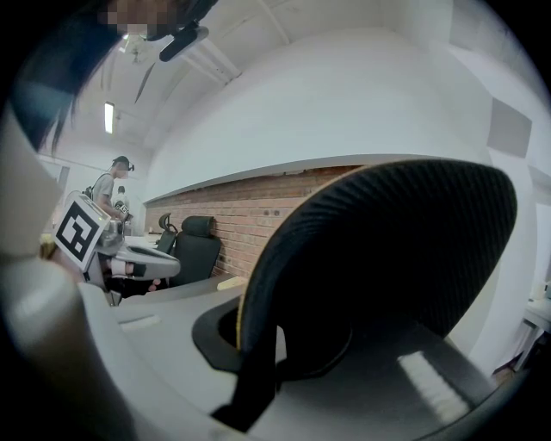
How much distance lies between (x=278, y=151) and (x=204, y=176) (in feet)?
2.187

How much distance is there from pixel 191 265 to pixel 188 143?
4.349ft

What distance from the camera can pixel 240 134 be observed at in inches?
30.11

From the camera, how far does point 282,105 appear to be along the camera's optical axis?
2.036 feet

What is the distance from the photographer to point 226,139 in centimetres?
83.3

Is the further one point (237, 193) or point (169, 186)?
point (169, 186)

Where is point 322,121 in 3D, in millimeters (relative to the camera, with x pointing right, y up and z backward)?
(208, 450, -509)

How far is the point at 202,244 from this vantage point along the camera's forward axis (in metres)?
0.918

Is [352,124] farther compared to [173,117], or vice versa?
[173,117]

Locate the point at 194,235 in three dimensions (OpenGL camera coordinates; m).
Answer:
(-0.703, -0.149, -0.969)

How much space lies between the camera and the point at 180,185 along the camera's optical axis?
1175mm

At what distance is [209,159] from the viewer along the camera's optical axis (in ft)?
3.007

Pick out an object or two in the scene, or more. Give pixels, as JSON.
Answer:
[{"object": "person", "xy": [108, 193]}]

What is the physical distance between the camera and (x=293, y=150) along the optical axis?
574 mm

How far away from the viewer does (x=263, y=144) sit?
661 millimetres

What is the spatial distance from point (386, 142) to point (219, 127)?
1.161m

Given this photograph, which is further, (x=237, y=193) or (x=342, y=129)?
(x=237, y=193)

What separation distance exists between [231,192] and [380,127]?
0.986 m
